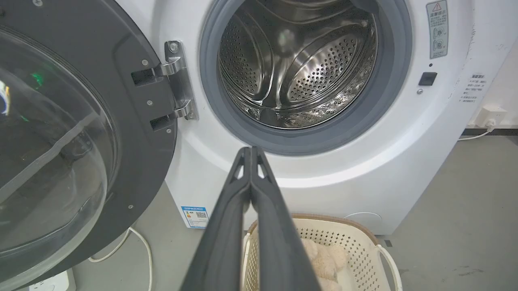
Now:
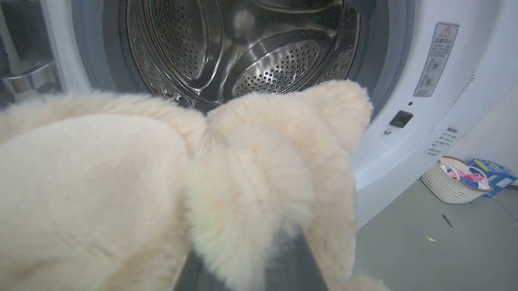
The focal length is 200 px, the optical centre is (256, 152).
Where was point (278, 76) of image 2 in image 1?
[325, 73]
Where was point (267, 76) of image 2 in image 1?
[314, 76]
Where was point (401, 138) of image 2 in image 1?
[435, 94]
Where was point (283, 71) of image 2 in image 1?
[328, 67]
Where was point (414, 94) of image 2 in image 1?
[431, 57]
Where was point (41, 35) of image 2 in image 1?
[186, 85]
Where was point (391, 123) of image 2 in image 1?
[420, 84]
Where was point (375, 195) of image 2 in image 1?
[425, 149]
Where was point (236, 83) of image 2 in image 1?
[290, 88]
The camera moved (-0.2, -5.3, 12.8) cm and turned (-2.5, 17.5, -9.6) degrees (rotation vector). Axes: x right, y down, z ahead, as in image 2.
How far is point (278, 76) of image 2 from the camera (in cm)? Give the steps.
Match in image 1: (325, 73)
Lens distortion: small
Without the rotation = (325, 73) rotated by (2.5, -17.5, 9.6) degrees = (274, 75)
Shift in x = 274 - 278 = -4 px, too small to triangulate
Estimated depth: about 66.2 cm
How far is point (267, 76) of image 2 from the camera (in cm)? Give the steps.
Match in image 1: (314, 76)
Lens distortion: small
Without the rotation = (314, 76) rotated by (2.5, -17.5, 9.6) degrees = (264, 75)
Shift in x = 264 - 267 = -3 px, too small to triangulate
Estimated depth: about 65.7 cm
